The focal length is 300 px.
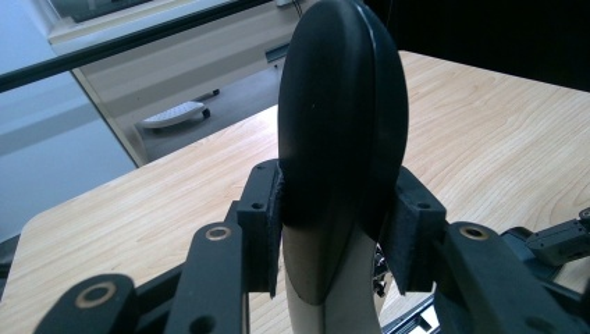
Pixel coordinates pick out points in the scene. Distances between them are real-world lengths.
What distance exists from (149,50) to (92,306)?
1489 mm

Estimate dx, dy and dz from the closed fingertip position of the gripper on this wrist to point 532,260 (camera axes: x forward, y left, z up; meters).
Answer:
(0.137, -0.188, -0.071)

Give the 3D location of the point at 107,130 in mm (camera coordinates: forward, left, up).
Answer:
(1304, 816, 160)

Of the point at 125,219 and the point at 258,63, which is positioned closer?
the point at 125,219

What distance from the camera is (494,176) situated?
1.161 ft

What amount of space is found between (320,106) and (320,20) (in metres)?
0.023

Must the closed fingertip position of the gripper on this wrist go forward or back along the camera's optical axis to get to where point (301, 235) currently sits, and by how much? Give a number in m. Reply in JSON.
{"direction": "back", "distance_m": 0.020}

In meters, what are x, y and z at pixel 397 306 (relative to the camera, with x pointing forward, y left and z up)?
(0.264, -0.089, -0.123)

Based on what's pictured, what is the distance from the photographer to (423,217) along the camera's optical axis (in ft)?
0.239

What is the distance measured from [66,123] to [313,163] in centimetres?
146.8

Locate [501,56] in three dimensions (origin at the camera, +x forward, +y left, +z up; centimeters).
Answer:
(111.1, -76.4, 41.0)

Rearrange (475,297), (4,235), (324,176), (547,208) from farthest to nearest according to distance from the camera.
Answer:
(4,235)
(547,208)
(324,176)
(475,297)

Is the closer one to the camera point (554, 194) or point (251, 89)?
point (554, 194)

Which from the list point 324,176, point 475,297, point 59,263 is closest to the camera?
point 475,297

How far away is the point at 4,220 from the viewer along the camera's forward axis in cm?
123.6

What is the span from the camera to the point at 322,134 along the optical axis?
0.080 m

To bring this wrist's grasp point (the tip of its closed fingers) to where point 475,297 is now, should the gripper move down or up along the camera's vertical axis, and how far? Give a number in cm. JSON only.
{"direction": "down", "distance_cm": 1.6}

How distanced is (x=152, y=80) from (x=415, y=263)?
1.520m

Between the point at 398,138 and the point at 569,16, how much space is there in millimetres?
1220

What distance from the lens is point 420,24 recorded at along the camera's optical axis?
1.350 metres

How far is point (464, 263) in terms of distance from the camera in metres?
0.060

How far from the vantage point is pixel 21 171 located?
46.93 inches

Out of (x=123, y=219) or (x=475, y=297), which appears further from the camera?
(x=123, y=219)

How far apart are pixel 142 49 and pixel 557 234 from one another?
1472 mm

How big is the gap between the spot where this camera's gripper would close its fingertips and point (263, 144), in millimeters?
403

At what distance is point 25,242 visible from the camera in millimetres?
432

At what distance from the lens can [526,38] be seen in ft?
3.318
